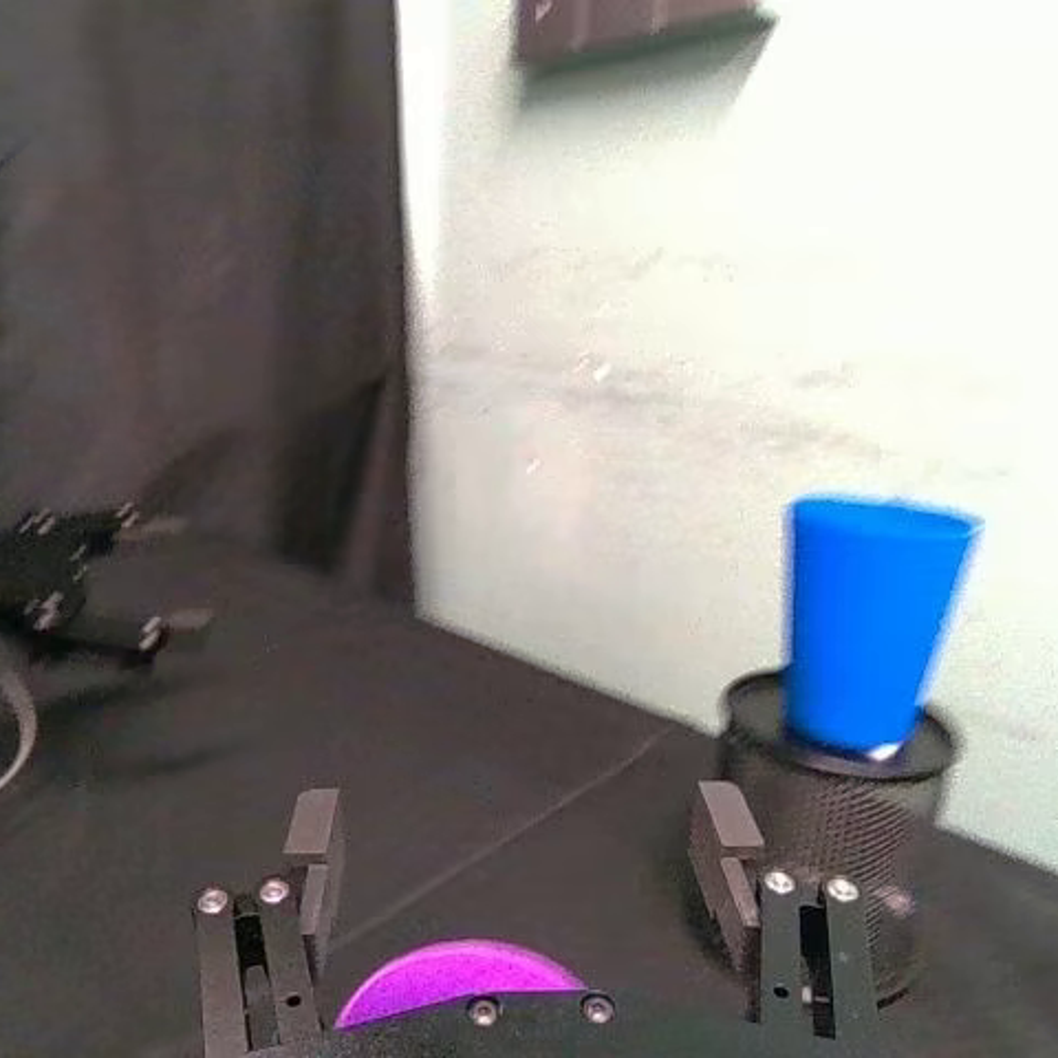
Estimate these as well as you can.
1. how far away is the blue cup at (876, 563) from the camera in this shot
0.286 metres
